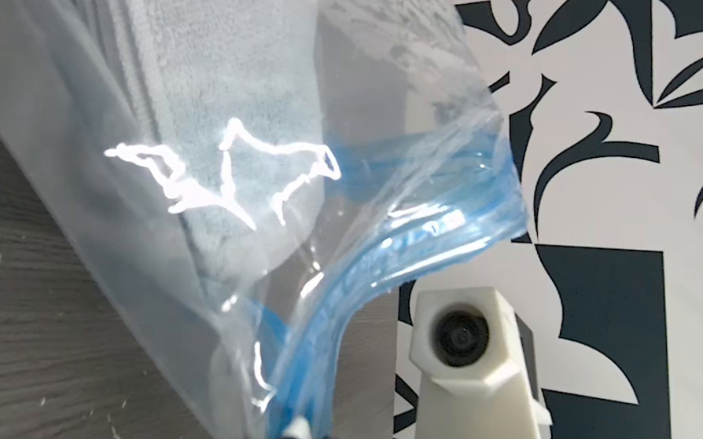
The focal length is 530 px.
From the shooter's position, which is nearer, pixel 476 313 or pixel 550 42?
pixel 476 313

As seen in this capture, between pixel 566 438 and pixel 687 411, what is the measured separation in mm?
126

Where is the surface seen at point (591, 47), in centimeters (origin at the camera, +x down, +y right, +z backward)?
(-21.7, 30.8, -75.5)

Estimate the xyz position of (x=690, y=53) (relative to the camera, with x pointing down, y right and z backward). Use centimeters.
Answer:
(-19.5, 40.4, -72.1)

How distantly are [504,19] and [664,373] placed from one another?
0.462m

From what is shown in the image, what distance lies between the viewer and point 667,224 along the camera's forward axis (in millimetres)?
704

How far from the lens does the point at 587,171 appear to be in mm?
736

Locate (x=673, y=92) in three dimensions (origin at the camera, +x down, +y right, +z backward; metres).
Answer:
(-0.150, 0.383, -0.721)

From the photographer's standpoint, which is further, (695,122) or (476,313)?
(695,122)

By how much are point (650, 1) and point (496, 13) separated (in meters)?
0.181

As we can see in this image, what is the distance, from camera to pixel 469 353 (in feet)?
0.639

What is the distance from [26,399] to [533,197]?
68.1cm

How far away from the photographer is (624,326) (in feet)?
2.302

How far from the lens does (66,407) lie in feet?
0.592

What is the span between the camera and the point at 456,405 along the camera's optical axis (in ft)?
0.629

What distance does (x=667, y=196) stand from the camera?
0.708 meters

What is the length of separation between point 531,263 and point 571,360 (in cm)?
11.5

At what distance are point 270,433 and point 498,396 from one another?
11.2cm

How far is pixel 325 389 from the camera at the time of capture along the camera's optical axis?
0.119 m

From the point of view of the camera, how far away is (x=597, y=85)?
746 mm
